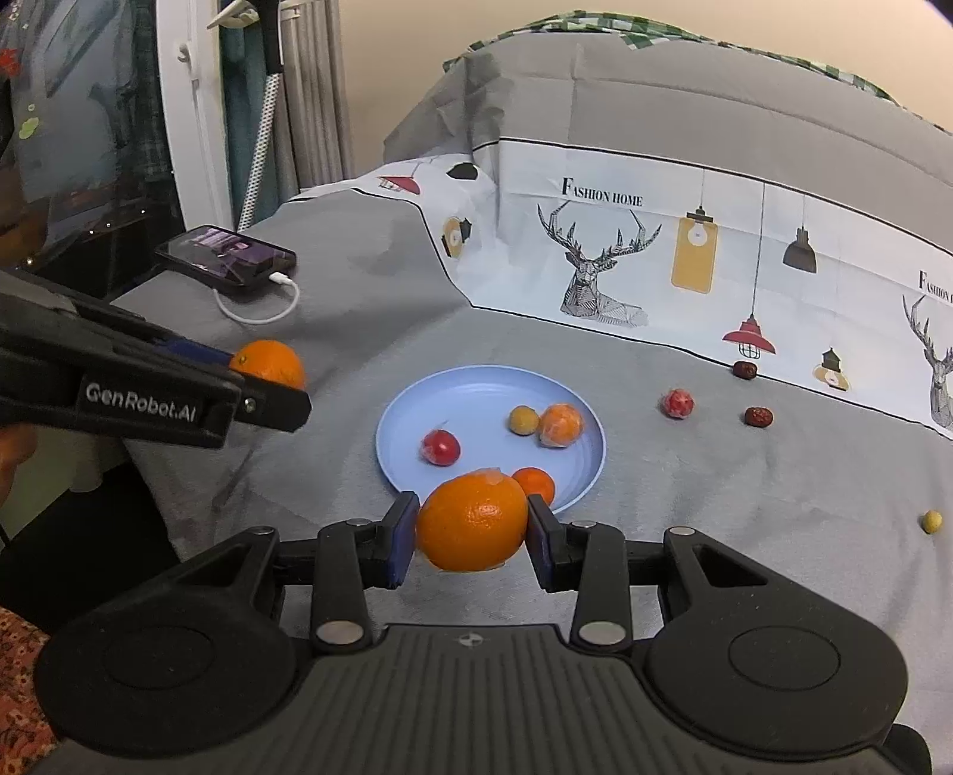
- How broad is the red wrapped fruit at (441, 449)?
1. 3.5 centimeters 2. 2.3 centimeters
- 1. 3.5 centimeters
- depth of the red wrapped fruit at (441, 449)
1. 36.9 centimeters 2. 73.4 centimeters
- 1. 36.9 centimeters
